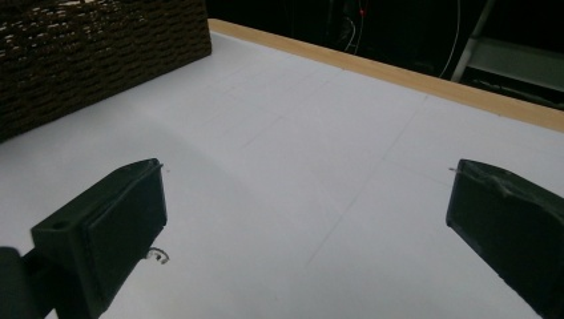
- How long would a straight line from the surface at 496,13 to the surface at 530,49 be in cm?
- Roughly 21.4 centimetres in a straight line.
- Which one is less deep in the scene, the surface at 182,225 or the surface at 209,170?
- the surface at 182,225
- Need depth of the surface at 530,49 from the camera. In cm, please.
- I'd estimate 126.3 centimetres.
- I want to know how far the surface at 447,72 is from the camera. In cm, please.
- That's 149.6 centimetres.
- Compared with the surface at 52,162, is the surface at 496,13 farther from the camera? Write 1 for yes and 0 for no.
- 1
